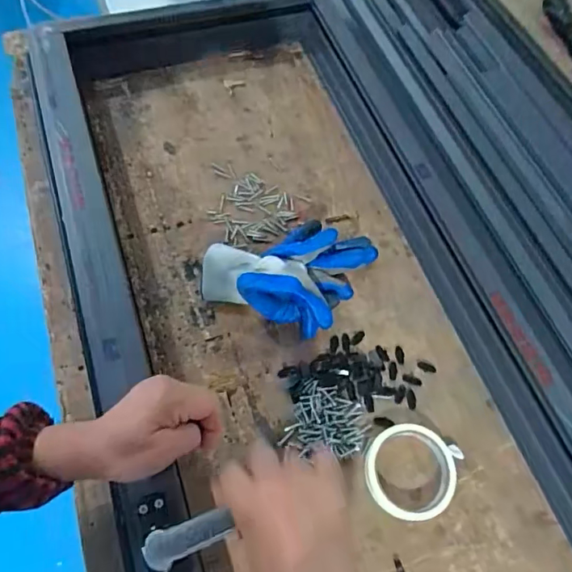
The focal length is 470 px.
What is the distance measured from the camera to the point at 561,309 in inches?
26.76

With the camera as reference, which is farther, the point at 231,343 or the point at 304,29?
the point at 304,29

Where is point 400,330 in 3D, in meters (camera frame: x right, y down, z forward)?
(0.141, 0.054, 0.586)

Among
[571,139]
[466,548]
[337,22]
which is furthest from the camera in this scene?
[337,22]

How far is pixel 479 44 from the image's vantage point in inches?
28.77

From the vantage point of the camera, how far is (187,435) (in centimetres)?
40.6

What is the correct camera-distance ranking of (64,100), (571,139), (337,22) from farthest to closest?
(337,22)
(571,139)
(64,100)

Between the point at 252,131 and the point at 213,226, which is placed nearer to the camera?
the point at 213,226

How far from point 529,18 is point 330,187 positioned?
1.773 feet

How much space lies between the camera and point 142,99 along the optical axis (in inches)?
28.33

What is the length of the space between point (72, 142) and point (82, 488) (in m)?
0.392

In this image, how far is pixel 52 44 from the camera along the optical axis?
2.117 ft

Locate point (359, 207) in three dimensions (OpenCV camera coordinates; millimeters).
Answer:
(102, -110, 664)

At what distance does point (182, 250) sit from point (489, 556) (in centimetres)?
48.9

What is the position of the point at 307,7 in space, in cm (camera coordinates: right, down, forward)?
(3.4, -44.6, 76.1)

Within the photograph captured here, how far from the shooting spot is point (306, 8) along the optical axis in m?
0.762

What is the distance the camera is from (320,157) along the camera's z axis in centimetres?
69.3

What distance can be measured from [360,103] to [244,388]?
1.612ft

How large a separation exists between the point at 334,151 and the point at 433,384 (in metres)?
0.355

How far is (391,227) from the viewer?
649mm

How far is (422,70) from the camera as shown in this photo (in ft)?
2.464

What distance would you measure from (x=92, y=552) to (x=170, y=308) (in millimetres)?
261
